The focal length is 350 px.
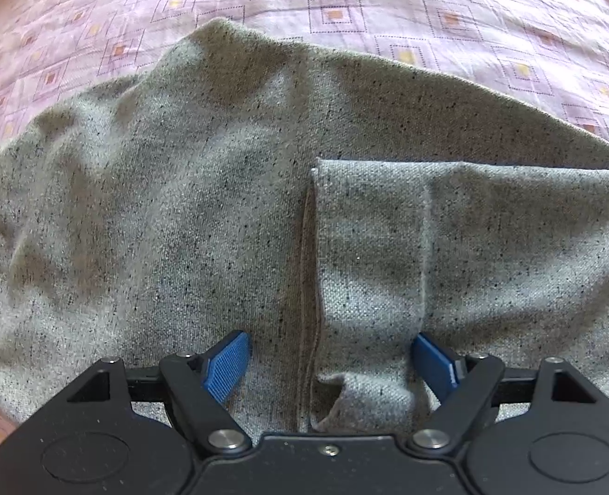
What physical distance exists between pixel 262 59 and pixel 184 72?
0.145 ft

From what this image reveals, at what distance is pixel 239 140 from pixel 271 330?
0.301 ft

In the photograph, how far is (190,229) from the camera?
15.7 cm

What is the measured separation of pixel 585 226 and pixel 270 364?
0.173 metres

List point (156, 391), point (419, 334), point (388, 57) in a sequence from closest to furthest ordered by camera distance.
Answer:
point (156, 391) < point (419, 334) < point (388, 57)

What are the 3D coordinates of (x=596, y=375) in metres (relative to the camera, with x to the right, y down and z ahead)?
(0.158, 0.069, 0.129)

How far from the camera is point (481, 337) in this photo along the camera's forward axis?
0.139 meters

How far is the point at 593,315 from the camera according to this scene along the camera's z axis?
13.2 cm

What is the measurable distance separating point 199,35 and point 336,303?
17.1cm

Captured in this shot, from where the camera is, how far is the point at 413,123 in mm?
159

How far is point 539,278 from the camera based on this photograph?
0.138 metres

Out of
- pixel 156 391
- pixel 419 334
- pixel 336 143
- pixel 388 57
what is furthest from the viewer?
pixel 388 57

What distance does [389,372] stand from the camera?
0.136m

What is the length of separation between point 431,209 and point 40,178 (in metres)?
0.213

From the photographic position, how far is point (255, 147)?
164 millimetres

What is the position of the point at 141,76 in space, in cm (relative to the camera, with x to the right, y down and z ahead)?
(-10.1, -10.4, 17.7)

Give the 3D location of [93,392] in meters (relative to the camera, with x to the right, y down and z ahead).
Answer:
(-0.061, 0.040, 0.079)

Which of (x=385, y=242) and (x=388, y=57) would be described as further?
(x=388, y=57)

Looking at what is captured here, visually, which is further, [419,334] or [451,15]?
[451,15]

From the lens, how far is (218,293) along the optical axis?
0.154m

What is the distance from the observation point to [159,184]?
0.163 metres

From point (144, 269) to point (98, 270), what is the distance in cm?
2.8

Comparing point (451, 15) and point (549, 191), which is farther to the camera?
point (451, 15)
